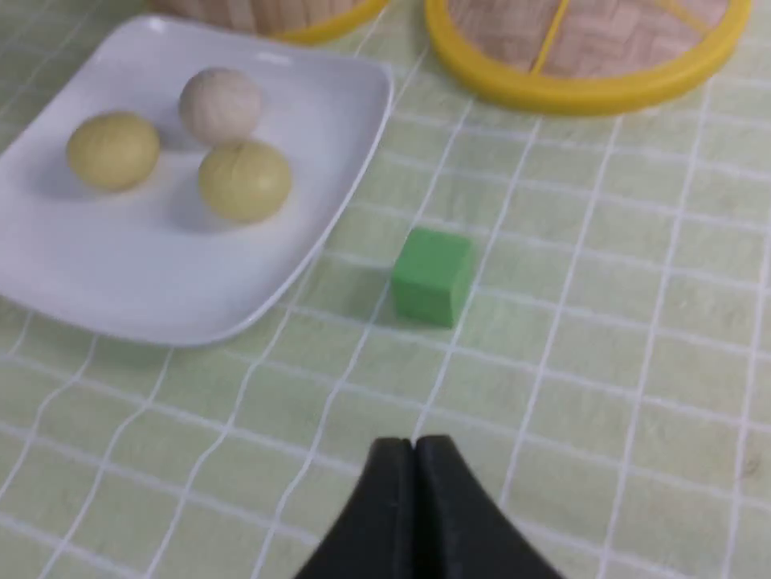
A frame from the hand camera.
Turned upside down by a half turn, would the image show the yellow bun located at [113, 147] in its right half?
yes
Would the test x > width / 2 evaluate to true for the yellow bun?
no
